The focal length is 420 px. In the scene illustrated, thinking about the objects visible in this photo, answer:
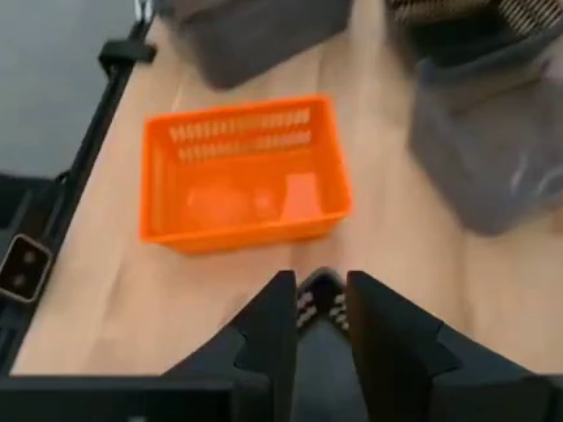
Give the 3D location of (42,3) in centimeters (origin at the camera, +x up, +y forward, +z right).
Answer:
(80.5, 164.6, -92.6)

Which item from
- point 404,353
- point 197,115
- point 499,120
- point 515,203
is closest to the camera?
point 404,353

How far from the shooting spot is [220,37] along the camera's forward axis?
0.37 meters

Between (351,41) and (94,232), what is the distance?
1.051 ft

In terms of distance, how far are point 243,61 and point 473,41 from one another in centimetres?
24.1

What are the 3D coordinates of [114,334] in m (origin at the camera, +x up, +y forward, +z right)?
(-0.094, 0.324, -0.128)

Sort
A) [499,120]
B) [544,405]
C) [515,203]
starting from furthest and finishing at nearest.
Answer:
[499,120]
[515,203]
[544,405]

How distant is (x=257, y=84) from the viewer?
431mm

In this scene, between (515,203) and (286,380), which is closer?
(286,380)

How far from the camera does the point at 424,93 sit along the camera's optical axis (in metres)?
0.33

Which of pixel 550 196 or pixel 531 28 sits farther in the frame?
pixel 531 28

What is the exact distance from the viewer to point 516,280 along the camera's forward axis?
32.3 centimetres

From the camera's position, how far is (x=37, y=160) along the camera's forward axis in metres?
1.29

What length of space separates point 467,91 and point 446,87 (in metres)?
0.04

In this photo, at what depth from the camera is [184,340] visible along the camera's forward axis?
318mm

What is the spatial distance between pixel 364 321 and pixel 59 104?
1.55 metres

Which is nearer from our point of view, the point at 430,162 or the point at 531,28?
the point at 430,162

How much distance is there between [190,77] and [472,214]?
303mm

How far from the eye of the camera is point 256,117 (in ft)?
1.16

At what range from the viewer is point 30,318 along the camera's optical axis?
0.33m

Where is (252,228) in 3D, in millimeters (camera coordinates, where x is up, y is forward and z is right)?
(-13, 303, -21)

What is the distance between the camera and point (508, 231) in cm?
34.0

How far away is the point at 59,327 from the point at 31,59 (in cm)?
151.4
